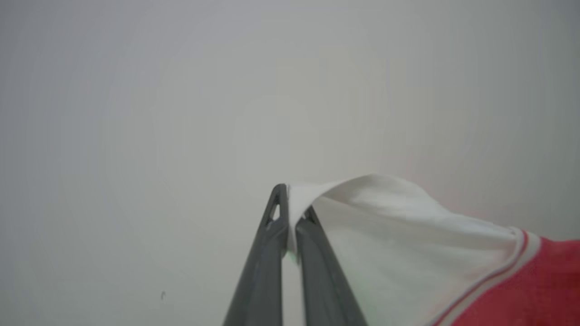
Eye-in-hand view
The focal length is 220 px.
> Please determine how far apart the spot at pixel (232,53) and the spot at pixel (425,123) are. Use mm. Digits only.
327
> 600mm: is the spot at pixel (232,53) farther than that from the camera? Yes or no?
No.
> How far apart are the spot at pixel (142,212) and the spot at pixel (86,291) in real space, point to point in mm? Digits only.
143
